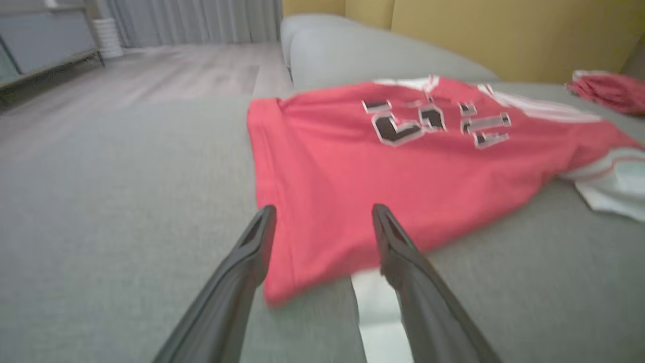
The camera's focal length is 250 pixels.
<question>Tell me how far into the scene the surface at x=542, y=200 sits, measured from the camera.</question>
<answer>The camera's distance to the surface at x=542, y=200 comes out to 0.206 meters.</answer>
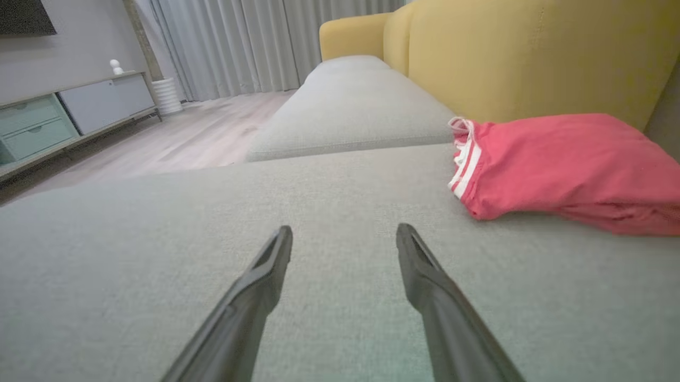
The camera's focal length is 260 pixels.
<question>Tell me how far into the scene the surface at x=190, y=302 sits, measured from the camera.</question>
<answer>The camera's distance to the surface at x=190, y=302 comes out to 0.198 meters.</answer>
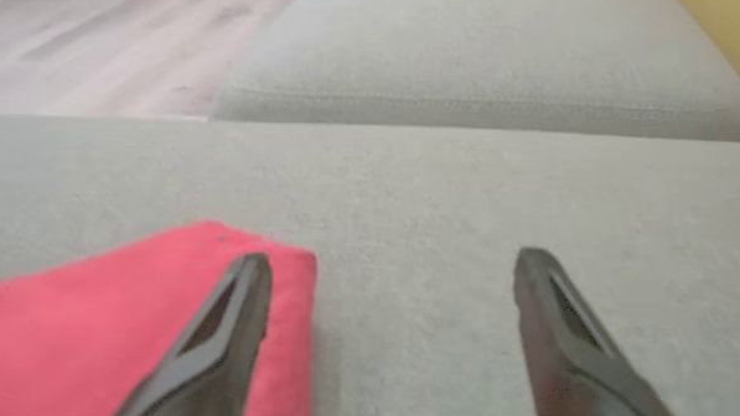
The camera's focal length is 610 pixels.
<question>Tell me how far into the scene the surface at x=368, y=117 sits, measured from the camera.</question>
<answer>The camera's distance to the surface at x=368, y=117 comes out to 0.589 meters.</answer>
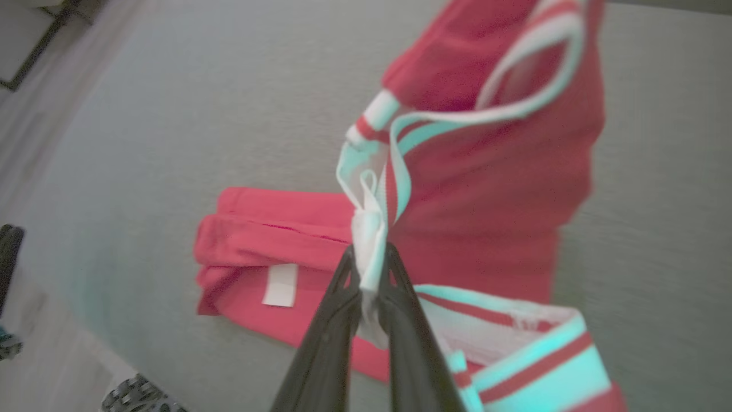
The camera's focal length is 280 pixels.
<question>Tell me how far into the scene the surface at x=630, y=161 sits, measured from the camera.</question>
<answer>The camera's distance to the surface at x=630, y=161 comes out to 0.187 meters.</answer>
